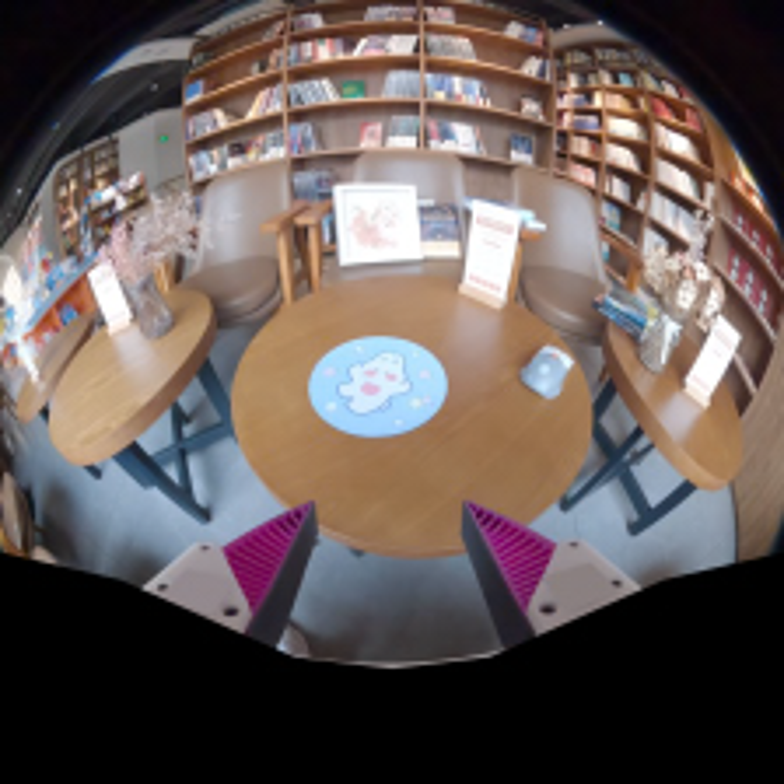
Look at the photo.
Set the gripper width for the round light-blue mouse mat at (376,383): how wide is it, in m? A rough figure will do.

0.20m

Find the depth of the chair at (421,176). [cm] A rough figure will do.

96cm

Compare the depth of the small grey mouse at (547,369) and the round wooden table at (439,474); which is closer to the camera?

The round wooden table

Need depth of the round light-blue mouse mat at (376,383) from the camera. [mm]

448mm

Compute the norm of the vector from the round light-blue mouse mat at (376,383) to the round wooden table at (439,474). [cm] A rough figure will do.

17cm

